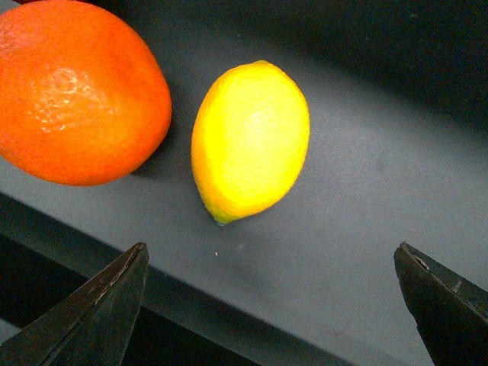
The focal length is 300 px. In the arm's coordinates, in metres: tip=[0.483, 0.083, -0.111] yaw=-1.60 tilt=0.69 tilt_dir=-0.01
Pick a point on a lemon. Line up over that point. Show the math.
Lemon: at (249, 137)
Spot straight below the gripper: (256, 246)
Offset right in the picture ~ -0.005 m
Offset up in the picture ~ 0.051 m
Picture right, in the arm's axes = (cos(yaw), sin(yaw)) = (cos(-1.60), sin(-1.60)) = (-0.029, -1.000)
Picture up, in the arm's axes = (-sin(yaw), cos(yaw)) = (1.000, -0.029)
Move = offset right * picture right + offset up * picture up = -0.005 * (-0.029, -1.000) + 0.051 * (1.000, -0.029) = (0.051, 0.004) m
Target = tip + move = (0.483, 0.083) + (0.051, 0.004) = (0.534, 0.087) m
Distance to move = sqrt(0.051**2 + 0.004**2) = 0.051 m
Lined up already (within 0.02 m)? 0.051 >= 0.02, so no
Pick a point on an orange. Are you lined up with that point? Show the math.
Orange: at (85, 102)
Spot straight below the gripper: (256, 246)
Offset right in the picture ~ -0.073 m
Offset up in the picture ~ 0.058 m
Picture right, in the arm's axes = (cos(yaw), sin(yaw)) = (cos(-1.60), sin(-1.60)) = (-0.029, -1.000)
Picture up, in the arm's axes = (-sin(yaw), cos(yaw)) = (1.000, -0.029)
Move = offset right * picture right + offset up * picture up = -0.073 * (-0.029, -1.000) + 0.058 * (1.000, -0.029) = (0.060, 0.071) m
Target = tip + move = (0.483, 0.083) + (0.060, 0.071) = (0.543, 0.154) m
Distance to move = sqrt(0.060**2 + 0.071**2) = 0.093 m
Lined up (within 0.02 m)? 0.093 >= 0.02, so no
